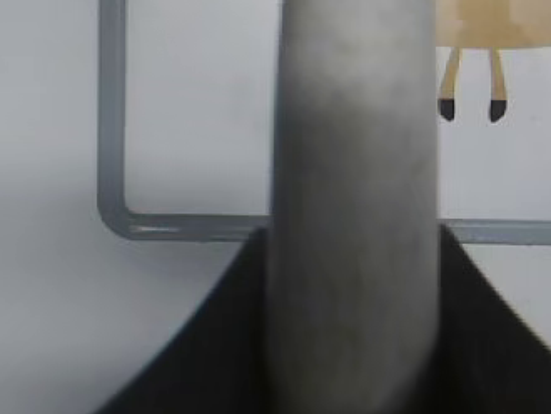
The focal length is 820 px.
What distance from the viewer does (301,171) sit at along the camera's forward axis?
8.5 cm

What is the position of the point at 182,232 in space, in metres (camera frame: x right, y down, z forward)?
(-0.029, 0.008, 0.268)

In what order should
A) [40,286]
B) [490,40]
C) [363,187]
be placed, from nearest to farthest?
[363,187]
[490,40]
[40,286]

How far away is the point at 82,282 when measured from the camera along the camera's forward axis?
276 mm

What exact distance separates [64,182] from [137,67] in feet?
0.144

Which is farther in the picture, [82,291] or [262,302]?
[82,291]

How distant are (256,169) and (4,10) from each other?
9.1 centimetres

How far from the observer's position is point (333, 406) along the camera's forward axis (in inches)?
3.29

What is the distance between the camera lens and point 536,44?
249mm

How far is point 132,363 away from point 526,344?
212mm

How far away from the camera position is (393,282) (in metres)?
0.084

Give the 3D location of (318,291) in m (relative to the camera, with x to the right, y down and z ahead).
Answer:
(0.004, 0.008, 0.084)

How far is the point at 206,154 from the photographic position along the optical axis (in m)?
0.261

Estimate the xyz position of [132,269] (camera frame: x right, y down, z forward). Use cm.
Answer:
(-4.5, 2.0, 27.4)

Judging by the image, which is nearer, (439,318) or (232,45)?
(439,318)

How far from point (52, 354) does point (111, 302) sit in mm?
25

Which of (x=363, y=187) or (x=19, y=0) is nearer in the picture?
(x=363, y=187)

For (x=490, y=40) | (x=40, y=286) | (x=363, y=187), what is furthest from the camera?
(x=40, y=286)

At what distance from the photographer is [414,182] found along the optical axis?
0.279 feet

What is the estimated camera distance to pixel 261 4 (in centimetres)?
25.0

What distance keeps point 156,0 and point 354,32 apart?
0.181 m

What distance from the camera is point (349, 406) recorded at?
0.273 feet

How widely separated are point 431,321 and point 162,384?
2.8 centimetres
